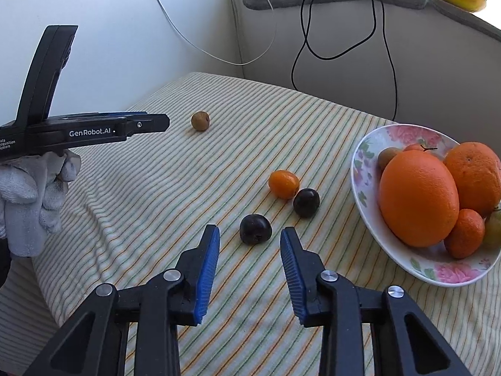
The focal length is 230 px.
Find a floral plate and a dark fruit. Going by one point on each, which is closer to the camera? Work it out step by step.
Floral plate: at (431, 264), depth ≈ 11.3 cm
Dark fruit: at (255, 227), depth ≈ 16.5 cm
Comparison: 11.3 < 16.5
Answer: floral plate
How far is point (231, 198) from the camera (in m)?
0.210
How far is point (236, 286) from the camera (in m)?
0.149
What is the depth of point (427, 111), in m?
0.347
